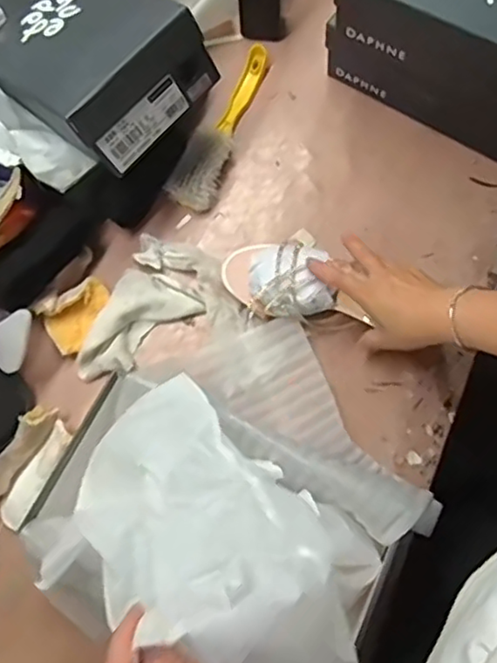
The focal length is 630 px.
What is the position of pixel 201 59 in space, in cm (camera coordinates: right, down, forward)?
(-4.7, -27.8, 61.6)

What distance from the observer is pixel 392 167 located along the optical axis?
0.737 m

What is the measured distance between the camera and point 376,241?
2.352ft

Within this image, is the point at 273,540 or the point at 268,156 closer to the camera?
the point at 273,540

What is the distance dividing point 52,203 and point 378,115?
15.82 inches

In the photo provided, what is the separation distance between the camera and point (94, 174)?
0.686 metres

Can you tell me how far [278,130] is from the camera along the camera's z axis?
0.766 m

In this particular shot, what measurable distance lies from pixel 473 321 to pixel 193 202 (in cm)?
36.2

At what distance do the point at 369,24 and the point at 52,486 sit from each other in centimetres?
55.4

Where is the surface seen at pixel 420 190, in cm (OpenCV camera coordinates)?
(20.9, -17.1, 72.9)

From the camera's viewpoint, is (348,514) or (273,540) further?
(348,514)

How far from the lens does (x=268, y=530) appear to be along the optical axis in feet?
1.495

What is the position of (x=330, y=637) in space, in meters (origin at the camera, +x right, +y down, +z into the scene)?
(0.057, 0.200, 0.445)

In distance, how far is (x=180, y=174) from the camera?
2.409 ft

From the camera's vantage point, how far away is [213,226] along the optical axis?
0.737 meters

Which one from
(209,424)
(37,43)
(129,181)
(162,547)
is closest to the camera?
(162,547)

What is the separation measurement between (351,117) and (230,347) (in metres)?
0.330

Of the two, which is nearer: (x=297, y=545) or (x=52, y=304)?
(x=297, y=545)

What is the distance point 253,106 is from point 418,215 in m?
0.251

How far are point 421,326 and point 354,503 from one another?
0.166m

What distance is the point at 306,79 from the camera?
0.780m

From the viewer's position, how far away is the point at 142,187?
73.2 centimetres

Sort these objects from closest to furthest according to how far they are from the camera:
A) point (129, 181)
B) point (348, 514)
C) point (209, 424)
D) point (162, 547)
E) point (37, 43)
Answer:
point (162, 547) → point (209, 424) → point (348, 514) → point (37, 43) → point (129, 181)
